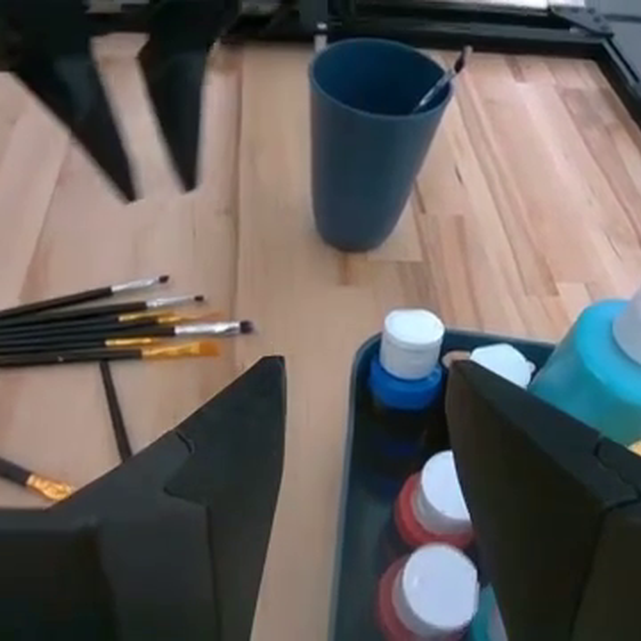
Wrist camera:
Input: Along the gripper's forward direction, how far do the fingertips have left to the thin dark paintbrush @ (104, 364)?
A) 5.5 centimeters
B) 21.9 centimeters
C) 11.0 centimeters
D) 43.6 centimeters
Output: B) 21.9 centimeters
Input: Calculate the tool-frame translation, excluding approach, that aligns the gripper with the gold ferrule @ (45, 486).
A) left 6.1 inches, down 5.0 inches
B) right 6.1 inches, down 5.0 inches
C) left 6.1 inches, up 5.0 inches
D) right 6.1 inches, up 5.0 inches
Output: A) left 6.1 inches, down 5.0 inches
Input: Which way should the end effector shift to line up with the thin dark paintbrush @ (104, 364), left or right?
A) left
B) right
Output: A) left
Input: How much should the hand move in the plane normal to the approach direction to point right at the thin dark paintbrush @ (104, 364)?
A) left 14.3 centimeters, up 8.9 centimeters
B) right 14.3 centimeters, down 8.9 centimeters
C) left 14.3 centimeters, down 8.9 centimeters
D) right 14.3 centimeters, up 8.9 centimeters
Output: C) left 14.3 centimeters, down 8.9 centimeters
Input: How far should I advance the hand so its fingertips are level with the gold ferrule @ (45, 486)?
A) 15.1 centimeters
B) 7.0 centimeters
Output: A) 15.1 centimeters
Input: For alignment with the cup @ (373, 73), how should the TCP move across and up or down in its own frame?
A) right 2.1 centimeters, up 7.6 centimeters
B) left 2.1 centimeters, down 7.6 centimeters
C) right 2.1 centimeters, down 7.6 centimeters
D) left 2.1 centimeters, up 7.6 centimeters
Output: A) right 2.1 centimeters, up 7.6 centimeters
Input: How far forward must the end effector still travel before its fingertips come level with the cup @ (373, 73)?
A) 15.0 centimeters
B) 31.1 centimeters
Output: B) 31.1 centimeters
